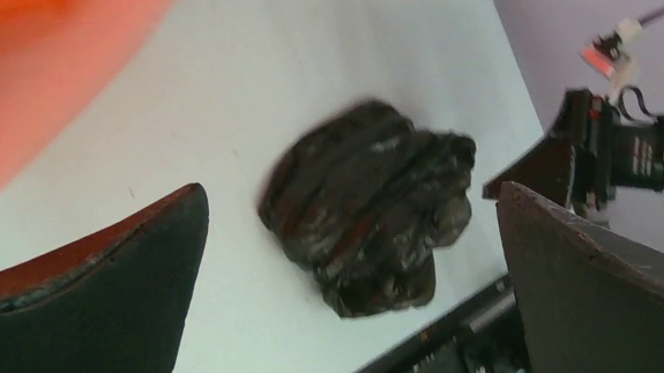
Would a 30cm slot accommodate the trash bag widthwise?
yes
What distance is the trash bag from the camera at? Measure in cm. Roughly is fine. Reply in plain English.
Along the camera's viewing axis, the trash bag is 50cm out.
